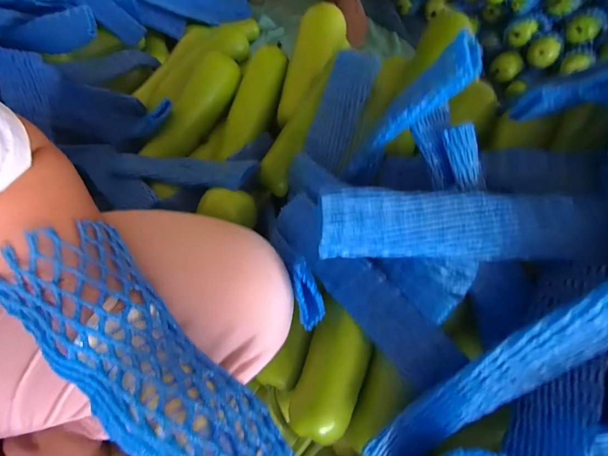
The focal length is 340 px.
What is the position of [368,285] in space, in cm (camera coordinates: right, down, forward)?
(6.0, 5.3, 31.8)

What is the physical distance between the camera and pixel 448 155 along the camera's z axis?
0.304m

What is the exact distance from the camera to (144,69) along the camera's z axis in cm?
68.3

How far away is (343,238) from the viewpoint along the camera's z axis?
0.264 metres

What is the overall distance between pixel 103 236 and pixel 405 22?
1.031 meters

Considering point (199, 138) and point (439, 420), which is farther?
point (199, 138)

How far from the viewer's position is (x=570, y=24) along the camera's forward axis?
0.791 meters

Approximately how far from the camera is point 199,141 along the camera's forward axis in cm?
55.6

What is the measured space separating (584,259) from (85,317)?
362 millimetres

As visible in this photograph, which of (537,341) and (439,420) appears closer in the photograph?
(537,341)

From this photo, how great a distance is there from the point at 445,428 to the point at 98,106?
2.133 feet

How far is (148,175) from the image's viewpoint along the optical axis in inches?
18.01

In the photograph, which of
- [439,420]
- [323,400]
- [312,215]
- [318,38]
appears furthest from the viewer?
[318,38]

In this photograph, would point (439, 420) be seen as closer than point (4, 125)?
No

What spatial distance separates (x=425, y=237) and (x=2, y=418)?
0.386m

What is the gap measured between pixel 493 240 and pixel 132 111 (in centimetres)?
57.3

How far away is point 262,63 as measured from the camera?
53.4 centimetres

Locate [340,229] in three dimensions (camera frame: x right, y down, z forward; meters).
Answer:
(0.028, 0.001, 0.265)

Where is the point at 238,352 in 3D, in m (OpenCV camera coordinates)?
(-0.050, 0.095, 0.258)

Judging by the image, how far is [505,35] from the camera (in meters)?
0.844

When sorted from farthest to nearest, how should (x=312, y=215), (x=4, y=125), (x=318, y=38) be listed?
1. (x=318, y=38)
2. (x=312, y=215)
3. (x=4, y=125)

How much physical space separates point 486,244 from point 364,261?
0.337 feet

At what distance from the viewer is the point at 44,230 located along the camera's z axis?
0.226 meters
